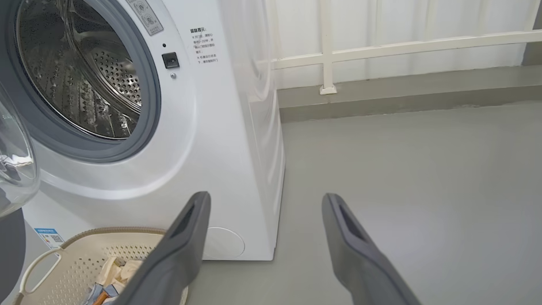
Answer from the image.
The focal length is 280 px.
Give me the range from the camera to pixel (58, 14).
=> 61.3cm.
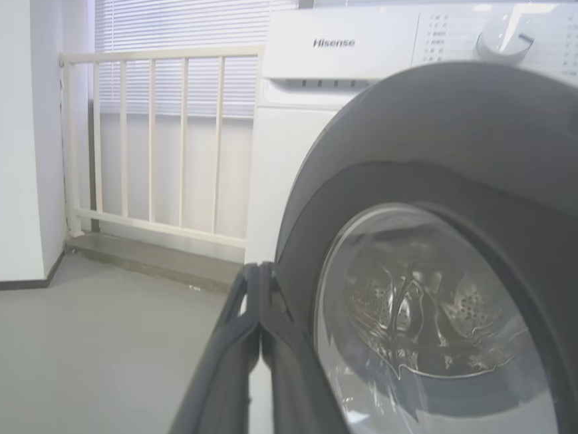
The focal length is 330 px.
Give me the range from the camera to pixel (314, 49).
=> 41.5cm.
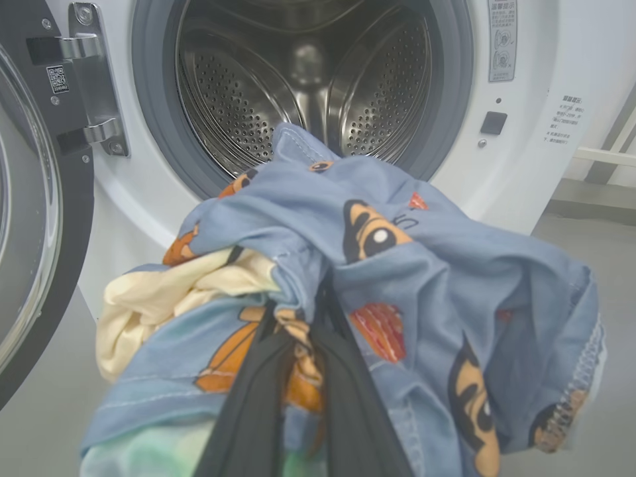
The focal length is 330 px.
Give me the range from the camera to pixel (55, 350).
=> 54.5cm.
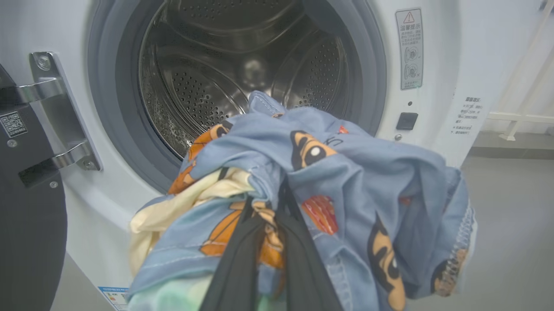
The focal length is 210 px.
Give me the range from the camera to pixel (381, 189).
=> 9.7cm.
